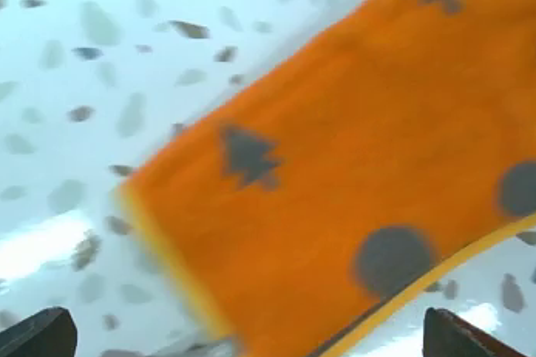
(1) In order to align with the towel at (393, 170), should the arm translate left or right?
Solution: right
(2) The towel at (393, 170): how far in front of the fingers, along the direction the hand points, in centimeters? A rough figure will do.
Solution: 13 cm
